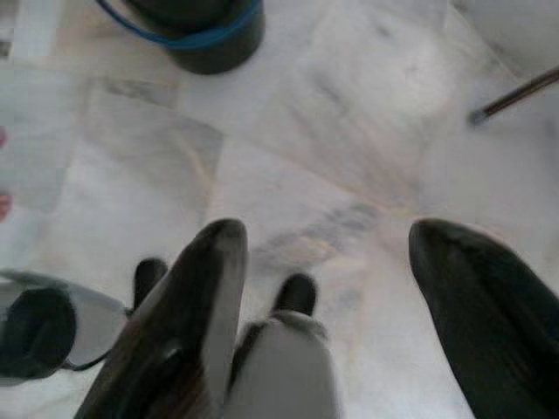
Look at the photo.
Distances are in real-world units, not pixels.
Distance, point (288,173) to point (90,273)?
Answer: 450 millimetres.
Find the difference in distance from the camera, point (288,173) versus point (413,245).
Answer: 590 millimetres.
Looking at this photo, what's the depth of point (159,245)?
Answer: 699 millimetres.
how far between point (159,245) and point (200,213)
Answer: 105 millimetres.
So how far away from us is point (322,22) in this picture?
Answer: 727 millimetres.
